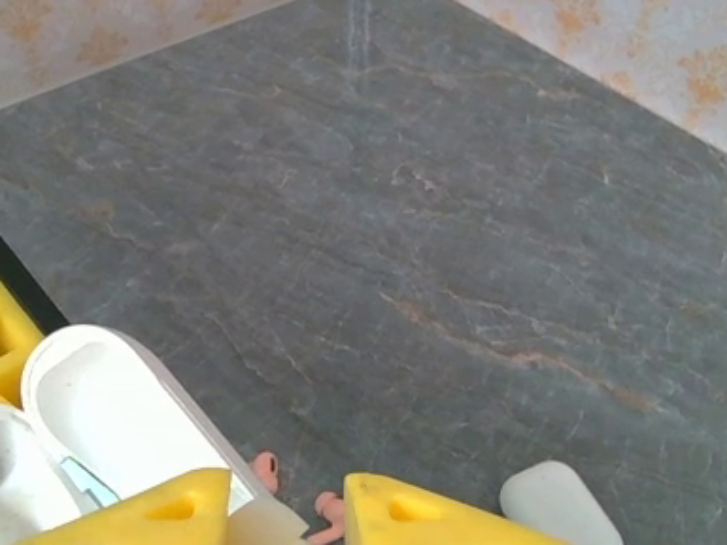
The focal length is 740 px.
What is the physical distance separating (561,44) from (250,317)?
431 millimetres

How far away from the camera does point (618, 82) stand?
679 mm

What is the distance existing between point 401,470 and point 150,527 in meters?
0.351

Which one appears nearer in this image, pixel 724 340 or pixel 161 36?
pixel 724 340

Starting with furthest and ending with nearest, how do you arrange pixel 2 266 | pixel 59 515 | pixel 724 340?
pixel 724 340, pixel 2 266, pixel 59 515

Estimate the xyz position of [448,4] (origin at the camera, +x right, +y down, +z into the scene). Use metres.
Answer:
(0.088, -0.279, 0.761)

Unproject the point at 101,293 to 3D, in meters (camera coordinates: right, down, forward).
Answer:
(-0.177, 0.014, 0.485)

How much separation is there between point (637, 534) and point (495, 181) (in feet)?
0.895

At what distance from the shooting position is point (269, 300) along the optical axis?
487mm

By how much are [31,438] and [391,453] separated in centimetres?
32.0

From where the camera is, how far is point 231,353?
45.8 centimetres

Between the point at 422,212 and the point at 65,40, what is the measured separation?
0.419 metres

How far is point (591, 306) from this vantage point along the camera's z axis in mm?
497

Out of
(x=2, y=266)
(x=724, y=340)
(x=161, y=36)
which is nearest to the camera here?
(x=2, y=266)

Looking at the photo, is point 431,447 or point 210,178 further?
point 210,178

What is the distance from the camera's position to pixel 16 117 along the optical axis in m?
0.608

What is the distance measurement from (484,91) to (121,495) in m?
0.593

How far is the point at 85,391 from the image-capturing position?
0.388 feet

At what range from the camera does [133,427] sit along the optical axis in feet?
0.383

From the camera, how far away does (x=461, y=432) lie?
43.1cm

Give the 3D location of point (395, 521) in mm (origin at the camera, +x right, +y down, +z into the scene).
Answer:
(3, 26, 78)

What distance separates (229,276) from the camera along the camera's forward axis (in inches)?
19.65

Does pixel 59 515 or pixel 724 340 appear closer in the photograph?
pixel 59 515
